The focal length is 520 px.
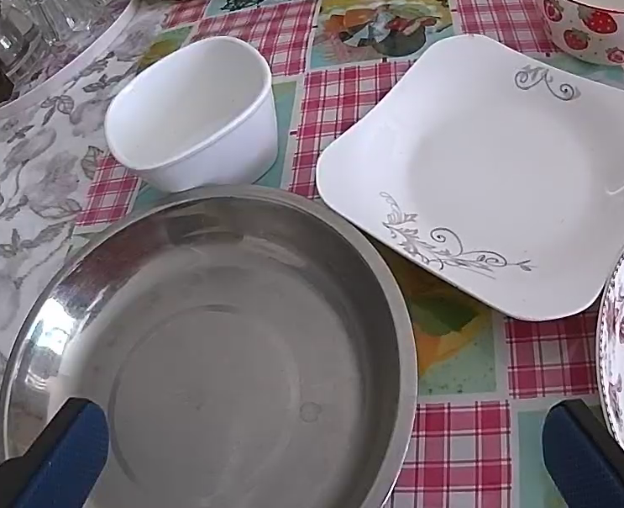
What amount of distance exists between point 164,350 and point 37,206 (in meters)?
0.20

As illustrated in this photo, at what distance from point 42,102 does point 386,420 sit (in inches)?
19.34

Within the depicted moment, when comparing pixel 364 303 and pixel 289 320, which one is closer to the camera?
pixel 364 303

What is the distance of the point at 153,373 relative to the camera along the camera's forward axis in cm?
28.0

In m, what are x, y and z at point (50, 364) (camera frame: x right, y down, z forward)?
(-0.160, 0.067, 0.283)

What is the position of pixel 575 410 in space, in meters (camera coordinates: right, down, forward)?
(0.053, 0.032, 0.091)

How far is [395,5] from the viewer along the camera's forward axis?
0.40 m

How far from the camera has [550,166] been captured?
0.900ft

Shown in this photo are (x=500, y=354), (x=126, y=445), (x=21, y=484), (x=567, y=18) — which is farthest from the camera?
(x=567, y=18)

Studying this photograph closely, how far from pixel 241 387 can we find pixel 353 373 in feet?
0.20

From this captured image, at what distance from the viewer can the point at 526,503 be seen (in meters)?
0.19

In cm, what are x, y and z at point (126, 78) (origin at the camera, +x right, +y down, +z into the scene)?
(-18.0, -16.9, 45.7)

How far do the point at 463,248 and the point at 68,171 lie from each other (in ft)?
1.08

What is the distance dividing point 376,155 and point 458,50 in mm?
99

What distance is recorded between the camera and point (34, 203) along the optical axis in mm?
396

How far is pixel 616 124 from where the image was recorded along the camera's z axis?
259 millimetres

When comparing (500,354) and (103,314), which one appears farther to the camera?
(103,314)

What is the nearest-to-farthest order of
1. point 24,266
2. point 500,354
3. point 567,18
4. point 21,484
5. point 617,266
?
point 21,484, point 617,266, point 500,354, point 567,18, point 24,266

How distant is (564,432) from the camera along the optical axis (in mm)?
91

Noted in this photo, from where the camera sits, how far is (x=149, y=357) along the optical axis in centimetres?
28.6

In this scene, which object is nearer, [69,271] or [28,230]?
[69,271]

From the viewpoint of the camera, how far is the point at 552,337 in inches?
9.09

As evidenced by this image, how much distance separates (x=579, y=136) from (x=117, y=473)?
330 mm
